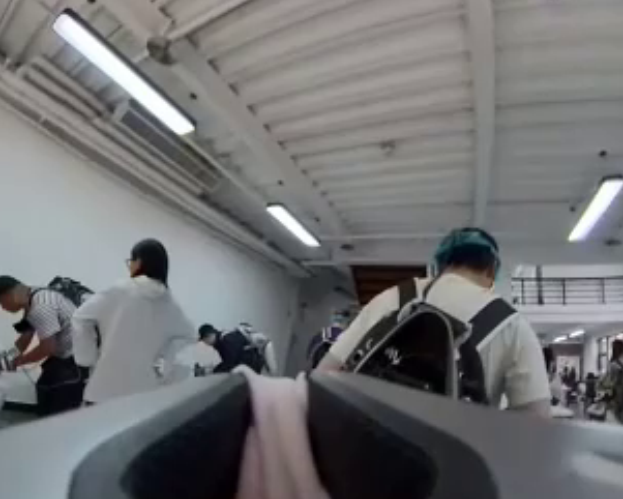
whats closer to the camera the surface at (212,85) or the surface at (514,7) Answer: The surface at (514,7)
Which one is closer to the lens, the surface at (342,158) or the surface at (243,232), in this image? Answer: The surface at (342,158)
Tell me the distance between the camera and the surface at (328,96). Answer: Approximately 202 cm
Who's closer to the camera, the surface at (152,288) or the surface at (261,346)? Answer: The surface at (152,288)
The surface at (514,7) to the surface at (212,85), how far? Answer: Approximately 184 cm
